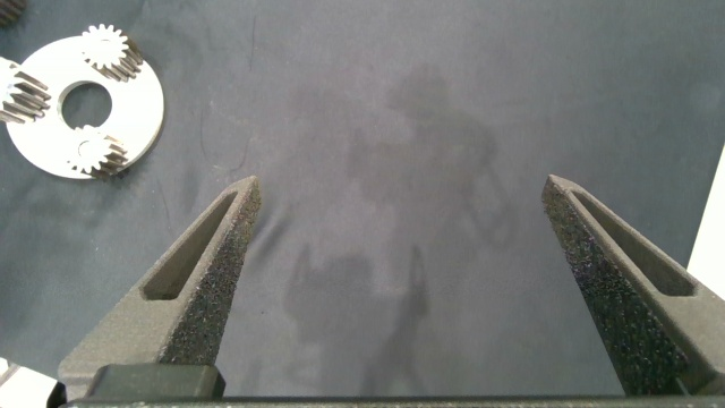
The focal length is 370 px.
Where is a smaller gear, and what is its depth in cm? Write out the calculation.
Location: (99, 160)
Edge pixels: (90, 175), (104, 135)
Span in pixels = √((104 - 90)² + (175 - 135)²) = 42 px
Real span ≈ 3.9 cm
Depth = focal length × real span / span in pixels = 370 × 3.9 / 42 = 34.4 cm
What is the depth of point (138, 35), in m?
0.368
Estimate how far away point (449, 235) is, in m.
0.358
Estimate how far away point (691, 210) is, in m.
0.375
